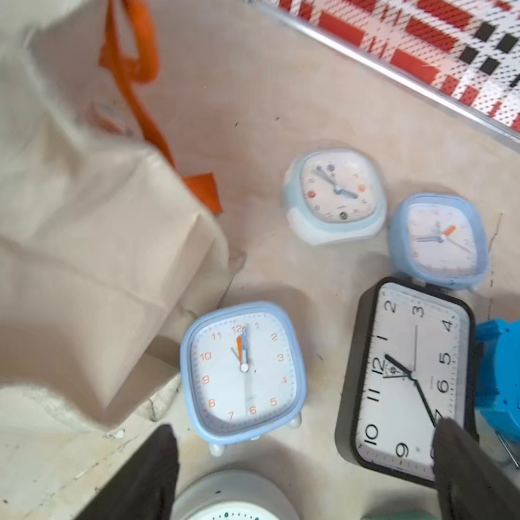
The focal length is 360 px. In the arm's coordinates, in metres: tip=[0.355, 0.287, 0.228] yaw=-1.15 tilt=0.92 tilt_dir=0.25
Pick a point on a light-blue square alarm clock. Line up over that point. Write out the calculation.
Light-blue square alarm clock: pixel (245, 371)
Where the gripper would land: (244, 433)
Gap right in the picture: about -0.002 m
Gap up in the picture: about 0.039 m
Picture right, in the arm's axes = (cos(yaw), sin(yaw)) = (cos(-1.15), sin(-1.15)) = (0.408, -0.913)
Picture up, in the arm's axes = (-sin(yaw), cos(yaw)) = (0.913, 0.408)
Move = gap right * picture right + gap up * picture up = -0.002 * (0.408, -0.913) + 0.039 * (0.913, 0.408) = (0.035, 0.018) m
Goal = tip + move = (0.355, 0.287) + (0.035, 0.018) = (0.390, 0.305) m
Distance to move = sqrt(0.035^2 + 0.018^2) = 0.039 m
Lined up before the move (within 0.02 m)? 0.039 >= 0.02, so no
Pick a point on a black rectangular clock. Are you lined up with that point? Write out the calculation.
Black rectangular clock: pixel (408, 379)
Where the gripper would land: (244, 433)
Gap right in the picture: about 0.137 m
Gap up in the picture: about 0.039 m
Picture right, in the arm's axes = (cos(yaw), sin(yaw)) = (cos(-1.15), sin(-1.15)) = (0.408, -0.913)
Picture up, in the arm's axes = (-sin(yaw), cos(yaw)) = (0.913, 0.408)
Move = gap right * picture right + gap up * picture up = 0.137 * (0.408, -0.913) + 0.039 * (0.913, 0.408) = (0.092, -0.109) m
Goal = tip + move = (0.355, 0.287) + (0.092, -0.109) = (0.447, 0.178) m
Distance to move = sqrt(0.092^2 + (-0.109)^2) = 0.143 m
Lined up (within 0.02 m)? 0.143 >= 0.02, so no
